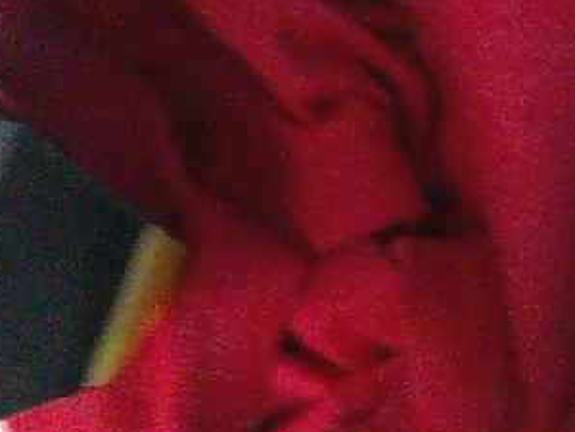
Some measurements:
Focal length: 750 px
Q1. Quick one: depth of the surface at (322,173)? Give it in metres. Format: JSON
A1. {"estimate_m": 0.171}

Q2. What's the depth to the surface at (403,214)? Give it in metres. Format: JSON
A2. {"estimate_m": 0.169}

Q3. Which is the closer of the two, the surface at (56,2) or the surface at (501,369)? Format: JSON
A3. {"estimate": "surface at (501,369)"}

